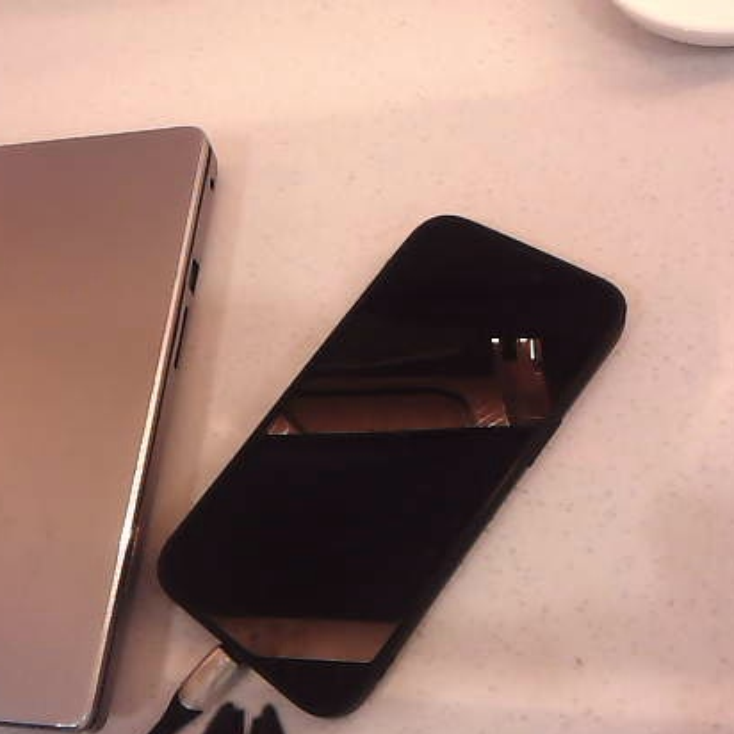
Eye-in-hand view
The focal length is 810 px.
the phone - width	8.1cm
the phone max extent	16.4cm
